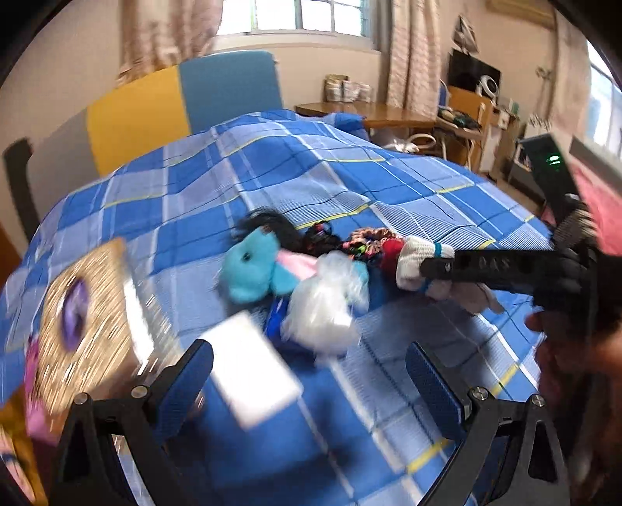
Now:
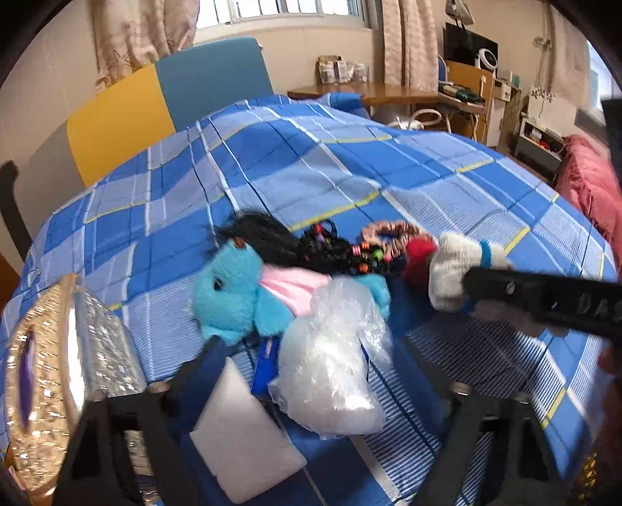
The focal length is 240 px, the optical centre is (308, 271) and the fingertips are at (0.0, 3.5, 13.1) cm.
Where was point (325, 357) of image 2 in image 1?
[323, 294]
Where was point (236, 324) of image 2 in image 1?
[258, 285]
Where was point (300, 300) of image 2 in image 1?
[304, 272]
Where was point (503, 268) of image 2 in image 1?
[448, 257]
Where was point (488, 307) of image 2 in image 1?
[438, 287]
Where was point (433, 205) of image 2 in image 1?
[411, 218]
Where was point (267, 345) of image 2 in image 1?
[278, 303]
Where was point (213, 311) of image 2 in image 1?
[241, 276]
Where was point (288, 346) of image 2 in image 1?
[297, 294]
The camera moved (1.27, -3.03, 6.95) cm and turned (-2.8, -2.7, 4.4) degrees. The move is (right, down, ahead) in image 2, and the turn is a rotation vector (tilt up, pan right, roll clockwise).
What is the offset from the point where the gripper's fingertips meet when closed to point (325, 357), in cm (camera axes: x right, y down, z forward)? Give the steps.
In image 1: (323, 294)
Lens distortion: small
Without the rotation = (323, 294) rotated by (2.8, 2.7, -4.4) degrees = (336, 281)
Shift in y = 281 - 357 = -76 px
Pixels from centre = 281 - 271 = 10 px
Depth = (focal length · move down - pixels from centre · move ahead) / shift = (240 · (-3.03) - 10 · 6.95) / (-76) = (-727.2 - 69.5) / (-76) = -796.7 / (-76) = 10.5 cm
Right of the camera = (x - centre x) · depth / focal length = (325 - 308) · 10.5 / 240 = 0.7 cm
Down from the camera = (y - centre y) · depth / focal length = (357 - 271) · 10.5 / 240 = 3.8 cm
Offset = (right, down, depth) - fingertips = (0.7, 3.8, 10.5) - (0.0, 3.5, 13.1) = (0.7, 0.3, -2.6) cm
Between the fingers? maybe
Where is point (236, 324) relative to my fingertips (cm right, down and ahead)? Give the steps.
In image 1: (258, 285)
Lens distortion: small
Without the rotation = (258, 285) rotated by (2.8, 2.7, -4.4) degrees = (271, 277)
Shift in y = 277 - 324 = -47 px
Pixels from centre = 277 - 271 = 6 px
Depth = (focal length · move down - pixels from centre · move ahead) / shift = (240 · (-3.03) - 6 · 6.95) / (-47) = (-727.2 - 41.7) / (-47) = -768.9 / (-47) = 16.4 cm
Right of the camera ≈ -5.2 cm
Down from the camera ≈ 3.8 cm
Offset = (right, down, depth) - fingertips = (-5.2, 3.8, 16.4) - (0.0, 3.5, 13.1) = (-5.2, 0.3, 3.3) cm
Between the fingers? no
